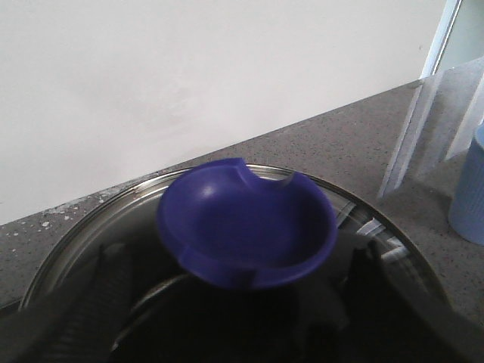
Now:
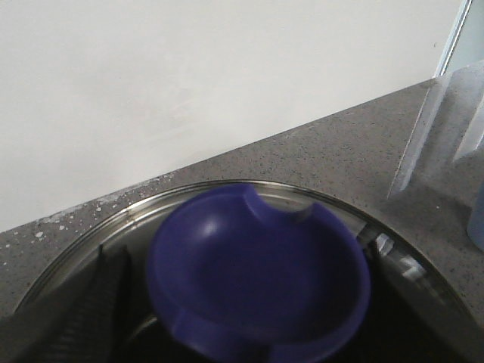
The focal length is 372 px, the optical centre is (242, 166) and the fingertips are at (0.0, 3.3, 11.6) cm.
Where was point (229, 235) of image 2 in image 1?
[223, 197]
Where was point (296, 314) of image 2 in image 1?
[277, 254]
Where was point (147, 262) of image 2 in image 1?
[158, 214]
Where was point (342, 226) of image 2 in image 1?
[318, 190]
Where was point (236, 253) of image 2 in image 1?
[229, 211]
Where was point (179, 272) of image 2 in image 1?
[182, 223]
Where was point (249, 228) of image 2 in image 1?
[240, 193]
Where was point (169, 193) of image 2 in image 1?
[170, 175]
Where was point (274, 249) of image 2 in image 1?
[261, 208]
